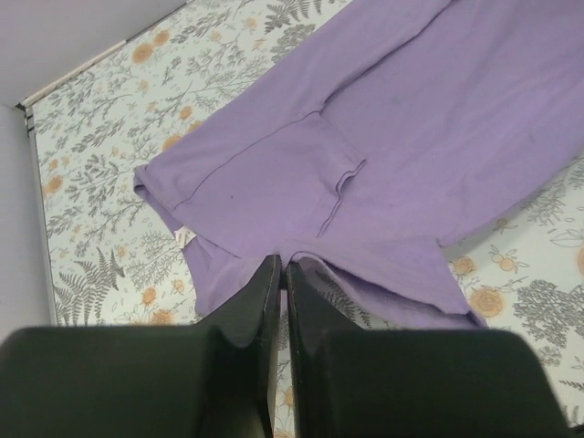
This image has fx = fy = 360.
If you measured straight from the small white label located at x=182, y=239 to the cloth located at x=384, y=154 with a ruler, what would you get?
[A] 26.8 cm [B] 15.1 cm [C] 8.5 cm
A

If you measured straight from point x=131, y=180 to point x=172, y=242 with a ruler, what would you get?
[A] 1.8 cm [B] 12.7 cm [C] 3.5 cm [D] 6.7 cm
B

If you measured straight from point x=491, y=304 to point x=53, y=118 with a ruler, what would you get?
[A] 70.9 cm [B] 14.7 cm [C] 24.8 cm [D] 41.9 cm
A

If you measured straight from point x=255, y=151 to point x=220, y=250 with a ruler, what would you get?
[A] 18.8 cm [B] 9.5 cm [C] 13.4 cm
C

How far does the camera sit from the cloth located at x=384, y=154?
[A] 8.5 cm [B] 18.7 cm [C] 41.0 cm [D] 3.9 cm
C

Check: the small white label located at x=182, y=239 nearer than 90 cm to camera?
[A] Yes [B] No
A

what is distance of point x=131, y=180 to the camera
[A] 52.1 cm [B] 103.8 cm
A

